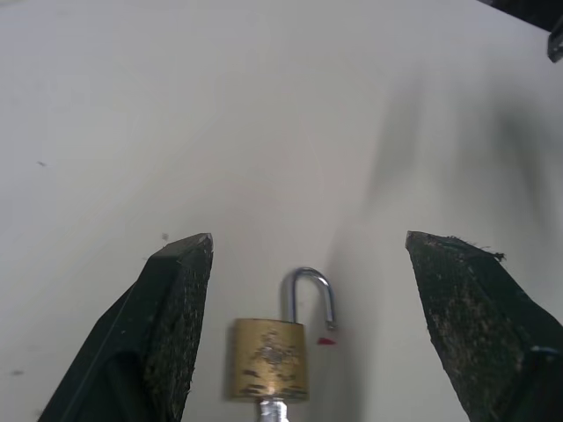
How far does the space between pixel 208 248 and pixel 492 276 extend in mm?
73

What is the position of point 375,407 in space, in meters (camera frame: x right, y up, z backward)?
(0.033, -0.069, -0.120)

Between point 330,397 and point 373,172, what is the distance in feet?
0.40

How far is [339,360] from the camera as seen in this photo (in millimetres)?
128

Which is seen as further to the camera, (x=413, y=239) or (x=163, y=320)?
(x=413, y=239)

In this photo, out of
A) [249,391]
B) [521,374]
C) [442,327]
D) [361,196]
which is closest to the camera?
[521,374]

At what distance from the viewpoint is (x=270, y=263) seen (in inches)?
5.66

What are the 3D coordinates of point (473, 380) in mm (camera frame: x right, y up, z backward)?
(38, -34, -68)

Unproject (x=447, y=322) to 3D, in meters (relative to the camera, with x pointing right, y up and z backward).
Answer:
(0.038, -0.025, -0.078)

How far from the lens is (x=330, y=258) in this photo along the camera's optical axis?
152 millimetres

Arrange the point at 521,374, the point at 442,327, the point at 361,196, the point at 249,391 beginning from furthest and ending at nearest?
1. the point at 361,196
2. the point at 249,391
3. the point at 442,327
4. the point at 521,374

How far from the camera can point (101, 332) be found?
61 millimetres

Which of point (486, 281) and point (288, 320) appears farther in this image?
point (288, 320)

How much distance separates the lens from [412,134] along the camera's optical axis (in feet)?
0.74

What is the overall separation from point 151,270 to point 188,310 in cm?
1.3

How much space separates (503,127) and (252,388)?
0.27m

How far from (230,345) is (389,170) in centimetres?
13.3

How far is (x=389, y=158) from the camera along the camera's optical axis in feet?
0.68

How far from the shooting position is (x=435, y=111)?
25.1cm

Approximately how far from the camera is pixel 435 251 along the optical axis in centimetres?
8.6

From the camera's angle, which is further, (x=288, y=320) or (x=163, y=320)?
(x=288, y=320)

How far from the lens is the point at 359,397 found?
0.12m
